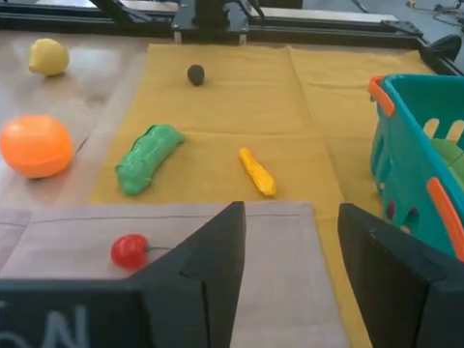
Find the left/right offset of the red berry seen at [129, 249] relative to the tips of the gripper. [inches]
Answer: Left by 4.0 inches.
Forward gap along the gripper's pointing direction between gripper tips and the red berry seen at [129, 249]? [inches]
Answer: 3.5 inches.
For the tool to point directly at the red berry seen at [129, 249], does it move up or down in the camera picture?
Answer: Down.
